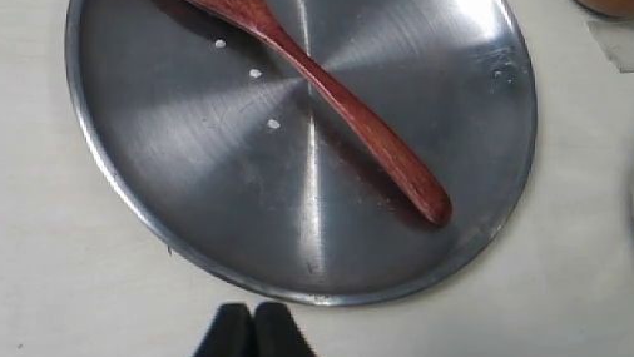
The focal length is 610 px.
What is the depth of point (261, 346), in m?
0.097
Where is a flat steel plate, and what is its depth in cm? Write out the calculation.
Location: (422, 64)
Endpoints: (75, 109), (536, 109)
Size in the image = 536 - 75 = 461 px
Actual size ≈ 19.8 cm
Distance = focal length × actual size / size in the image = 610 × 19.8 / 461 = 26.2 cm
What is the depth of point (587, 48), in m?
0.310
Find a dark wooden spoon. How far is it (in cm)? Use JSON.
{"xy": [285, 45], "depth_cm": 25.1}
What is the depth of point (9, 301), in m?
0.212
